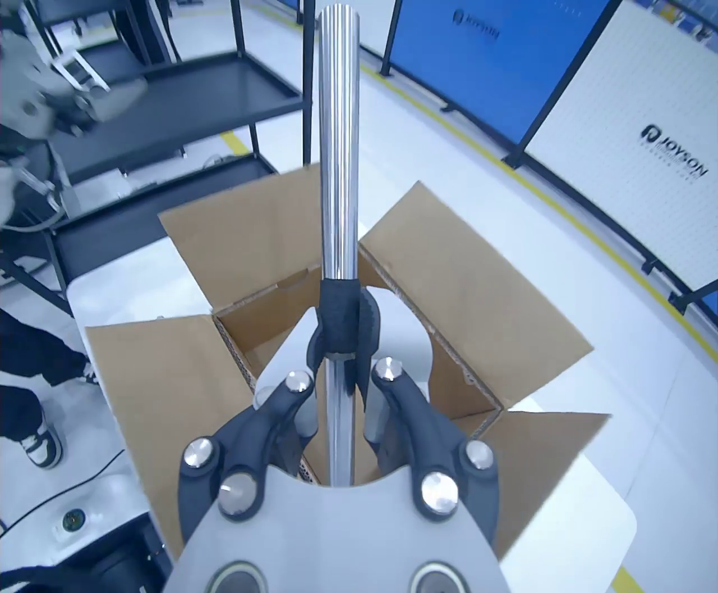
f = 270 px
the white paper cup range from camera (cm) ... Not in frame
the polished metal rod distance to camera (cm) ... 10.3
